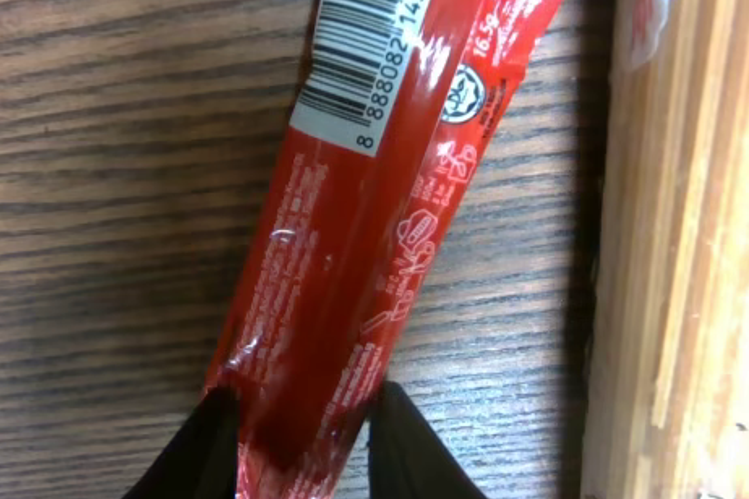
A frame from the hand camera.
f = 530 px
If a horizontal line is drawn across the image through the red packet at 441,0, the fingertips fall below it.
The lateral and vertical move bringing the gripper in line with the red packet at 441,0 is 2 centimetres to the right and 7 centimetres up.
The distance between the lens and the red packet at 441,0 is 7 centimetres.
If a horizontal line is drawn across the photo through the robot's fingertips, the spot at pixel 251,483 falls below it.
